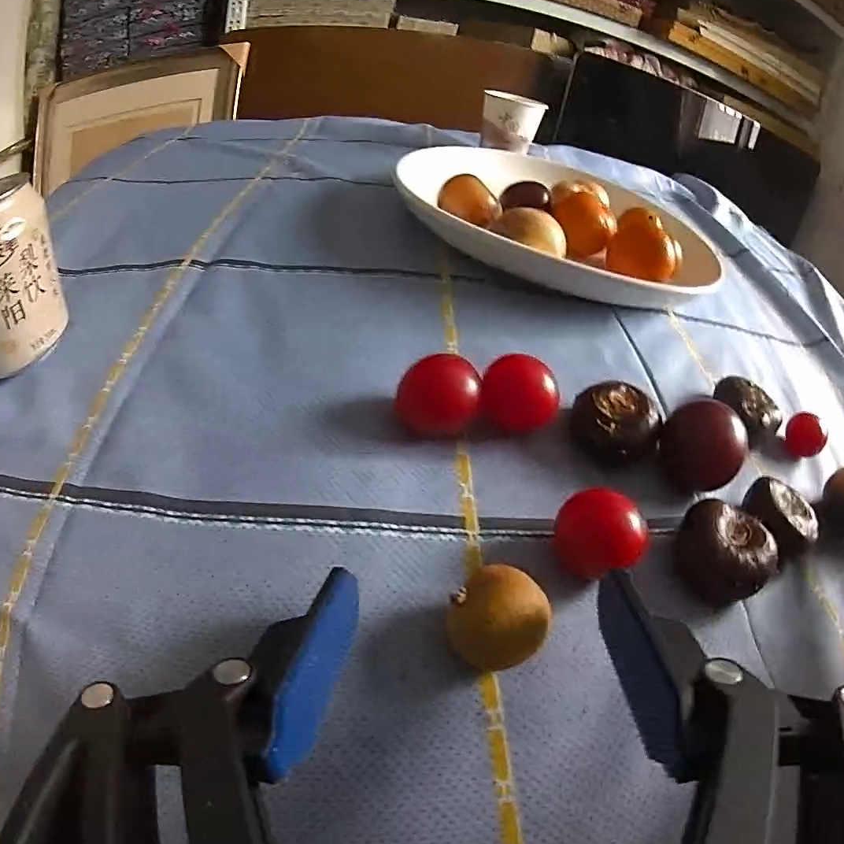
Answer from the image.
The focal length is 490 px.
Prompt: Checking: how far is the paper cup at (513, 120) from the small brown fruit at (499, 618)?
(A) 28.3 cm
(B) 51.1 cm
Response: B

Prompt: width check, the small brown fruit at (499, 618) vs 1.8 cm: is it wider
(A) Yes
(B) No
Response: A

